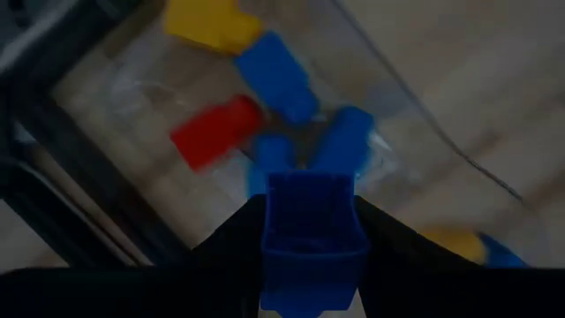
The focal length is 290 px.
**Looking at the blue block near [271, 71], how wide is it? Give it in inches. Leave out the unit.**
1.3

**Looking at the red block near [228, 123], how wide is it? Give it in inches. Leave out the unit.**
1.2

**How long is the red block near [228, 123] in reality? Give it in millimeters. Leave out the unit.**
61

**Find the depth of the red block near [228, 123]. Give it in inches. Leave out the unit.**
7.6

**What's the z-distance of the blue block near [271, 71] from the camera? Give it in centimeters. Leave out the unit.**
18.2

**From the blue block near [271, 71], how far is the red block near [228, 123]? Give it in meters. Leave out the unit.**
0.045

